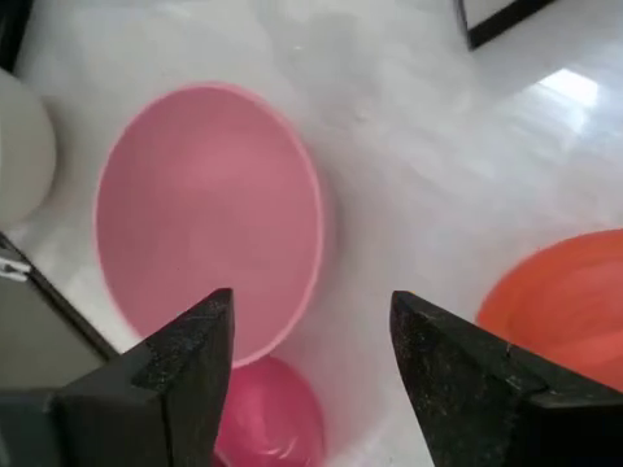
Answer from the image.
**Question:** What's the range from the camera to the spot at 100,123? Round it.
**Answer:** 0.36 m

**Question:** Between the spot at 592,296 and the spot at 165,195, how far is it? Round it.
**Answer:** 0.25 m

**Question:** From the viewpoint of this shot, is the spot at 197,265 under 0.5 m away? Answer yes or no.
**Answer:** yes

**Question:** What depth would a depth sensor at the camera report for the spot at 52,245? Round it.
**Answer:** 0.40 m

**Question:** I need to know if the spot at 165,195 is closer than 0.1 m to the camera. Answer yes or no.
**Answer:** no

**Question:** Which has the larger depth value, the spot at 592,296 or the spot at 449,300?
**Answer:** the spot at 449,300

**Question:** Compute the norm of the vector from the spot at 449,300 to the spot at 100,123. Round it.
**Answer:** 0.33 m

